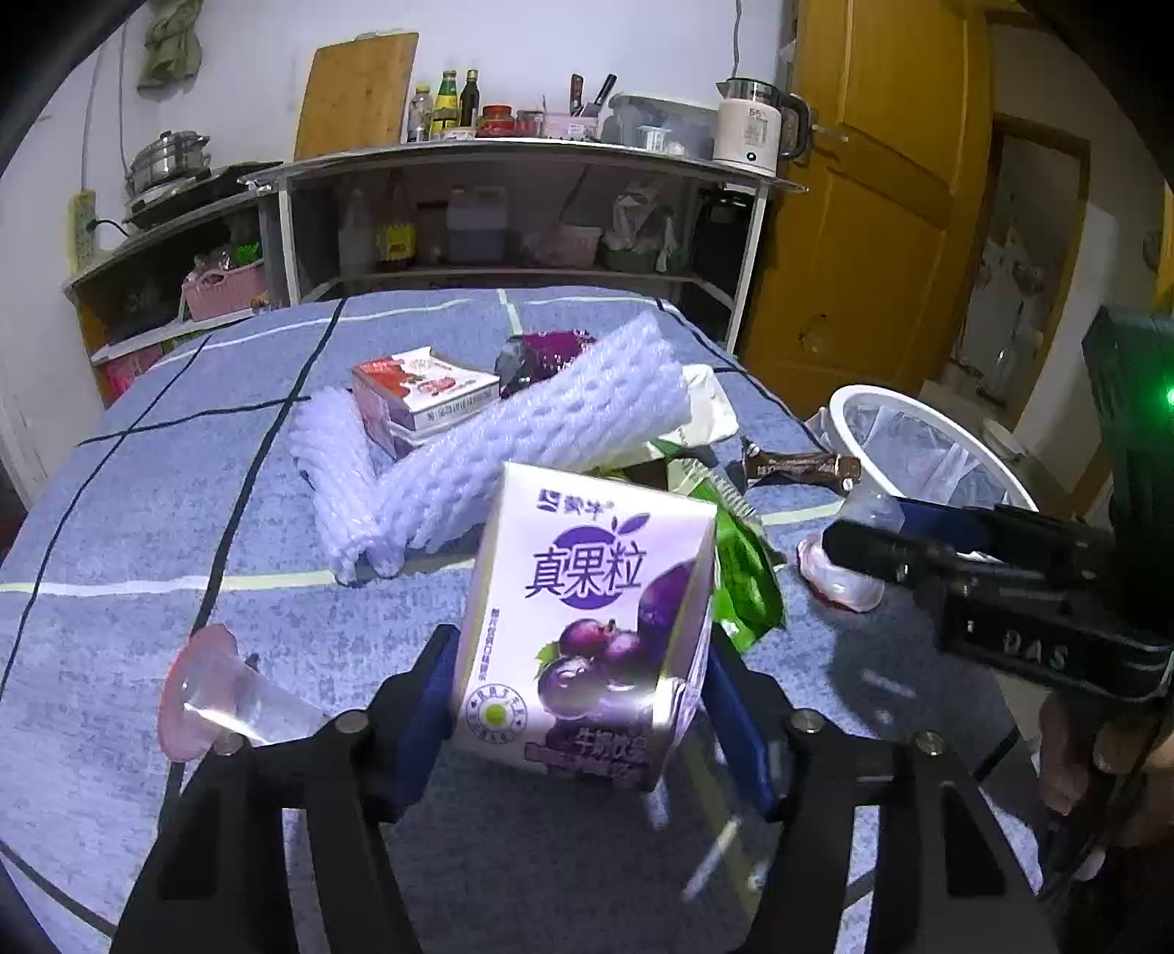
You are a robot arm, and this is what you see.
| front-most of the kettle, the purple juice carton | The purple juice carton |
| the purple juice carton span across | 0.06 m |
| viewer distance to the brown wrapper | 0.22 m |
